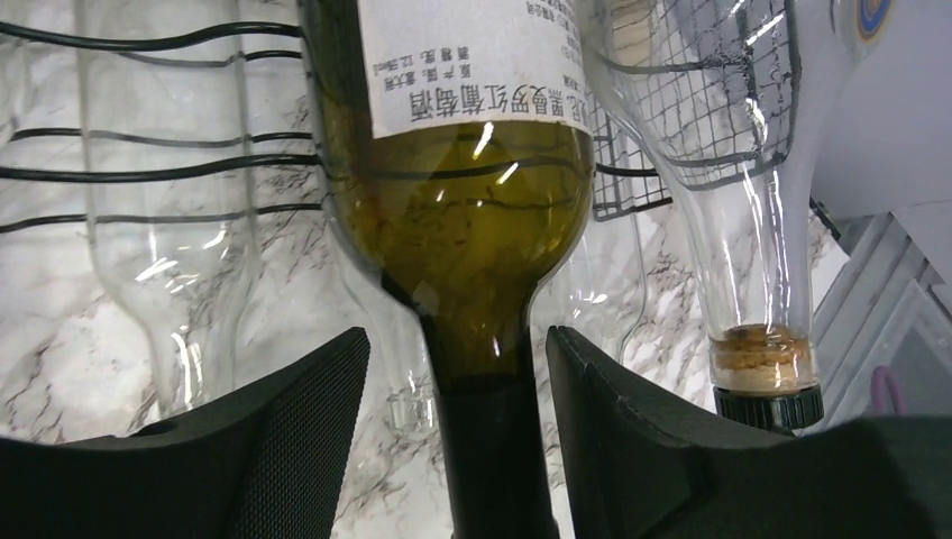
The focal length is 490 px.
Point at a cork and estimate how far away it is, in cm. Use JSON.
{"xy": [761, 358], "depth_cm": 13.9}
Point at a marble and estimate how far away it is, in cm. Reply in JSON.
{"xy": [78, 395], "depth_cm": 21.9}
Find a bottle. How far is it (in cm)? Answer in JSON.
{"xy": [447, 81], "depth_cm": 9.8}
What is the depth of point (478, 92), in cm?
9.8
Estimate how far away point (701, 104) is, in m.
0.146
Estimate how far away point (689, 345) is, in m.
0.339
